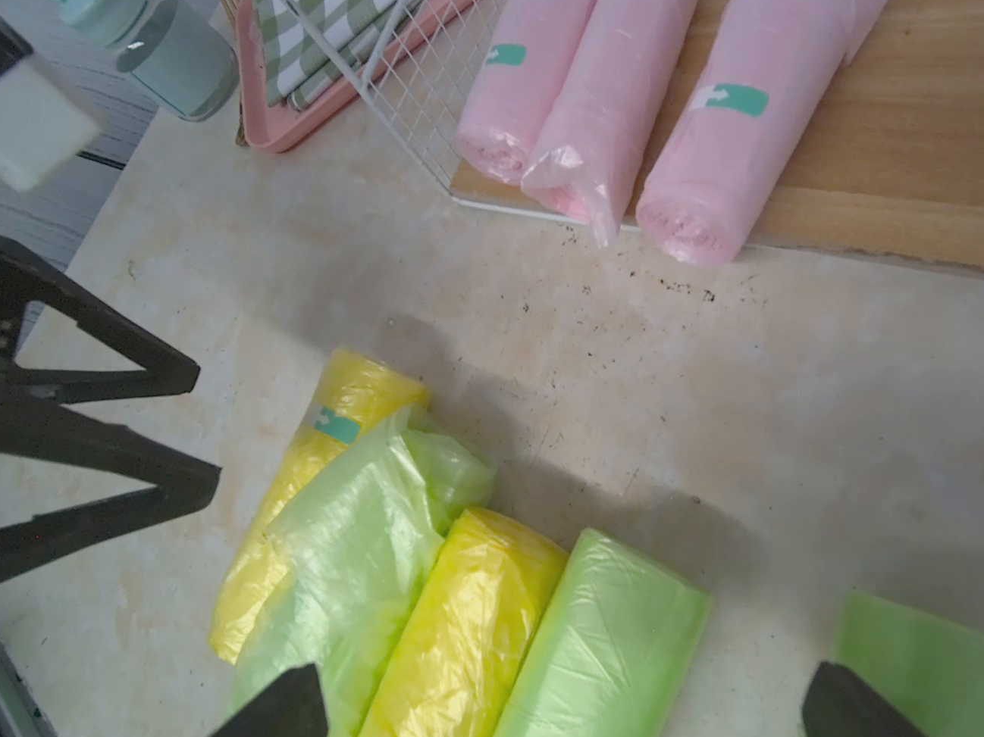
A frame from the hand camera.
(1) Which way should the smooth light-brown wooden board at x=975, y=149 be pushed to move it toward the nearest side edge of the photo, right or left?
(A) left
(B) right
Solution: (B) right
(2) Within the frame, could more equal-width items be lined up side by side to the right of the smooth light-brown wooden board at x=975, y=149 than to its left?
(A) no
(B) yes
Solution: (A) no
